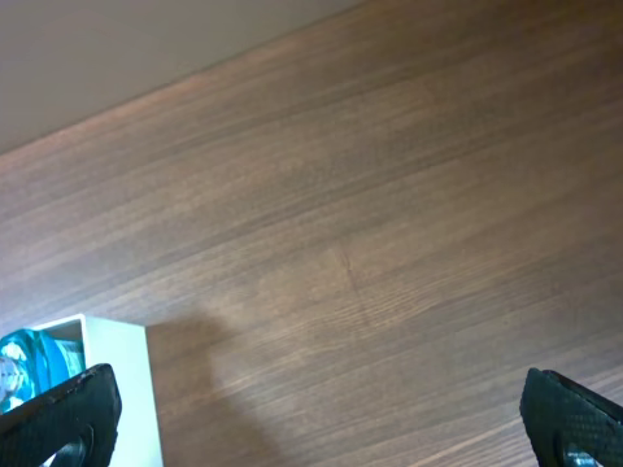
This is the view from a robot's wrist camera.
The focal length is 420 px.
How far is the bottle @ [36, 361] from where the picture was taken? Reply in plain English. The camera is separated from the bottle @ [36, 361] by 12.2 inches.
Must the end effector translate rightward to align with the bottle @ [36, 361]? no
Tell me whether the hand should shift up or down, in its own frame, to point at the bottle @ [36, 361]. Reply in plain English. To aim directly at the bottle @ [36, 361], the end effector must shift, in its own frame, down.
